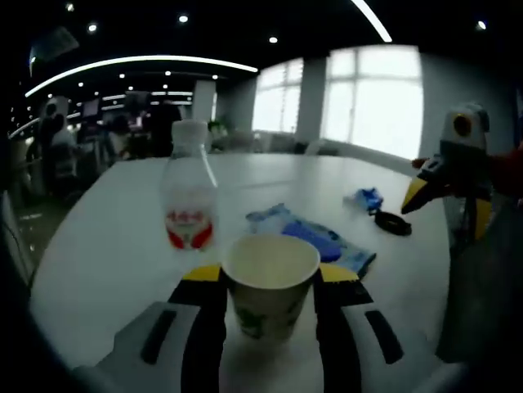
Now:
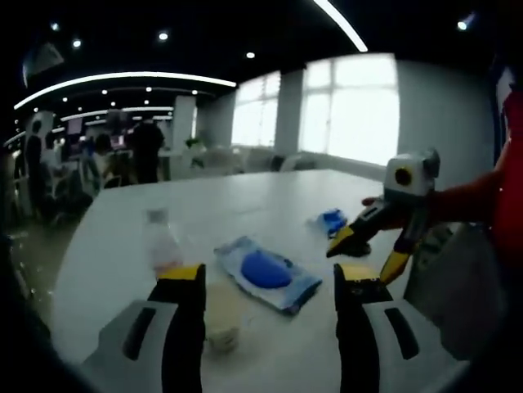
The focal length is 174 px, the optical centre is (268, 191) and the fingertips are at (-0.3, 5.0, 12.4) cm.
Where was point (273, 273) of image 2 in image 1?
[318, 246]
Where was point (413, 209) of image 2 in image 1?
[472, 165]
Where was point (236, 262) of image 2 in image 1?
[273, 230]
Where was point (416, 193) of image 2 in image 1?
[475, 146]
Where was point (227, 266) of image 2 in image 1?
[263, 233]
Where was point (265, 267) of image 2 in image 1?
[308, 238]
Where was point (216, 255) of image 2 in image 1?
[249, 221]
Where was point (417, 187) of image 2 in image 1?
[475, 139]
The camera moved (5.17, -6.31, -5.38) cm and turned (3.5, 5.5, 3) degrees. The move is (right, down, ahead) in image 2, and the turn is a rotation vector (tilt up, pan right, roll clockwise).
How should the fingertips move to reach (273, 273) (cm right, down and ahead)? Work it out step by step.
Match in image 1: (318, 246)
Lens distortion: too large to triangulate
Depth ≈ 31.4 cm
Right of the camera ≈ 1.0 cm
Down from the camera ≈ 16.0 cm
Offset = (right, down, depth) - fingertips = (1.0, 16.0, 31.4) - (-0.3, 5.0, 12.4) = (1.3, 11.0, 19.0) cm
Between the fingers? no
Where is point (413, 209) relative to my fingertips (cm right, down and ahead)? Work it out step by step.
Match in image 1: (472, 165)
Lens distortion: too large to triangulate
Depth ≈ 17.4 cm
Right of the camera ≈ 19.7 cm
Down from the camera ≈ 2.3 cm
Offset = (right, down, depth) - fingertips = (19.7, 2.3, 17.4) - (-0.3, 5.0, 12.4) = (20.0, -2.7, 5.0) cm
Between the fingers? no
